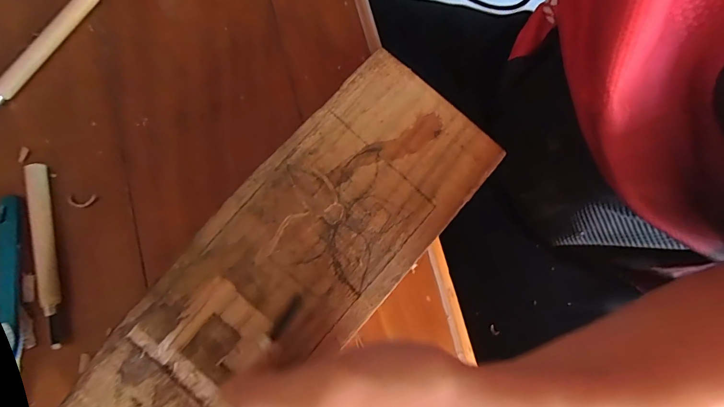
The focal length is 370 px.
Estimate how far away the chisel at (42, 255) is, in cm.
25.8
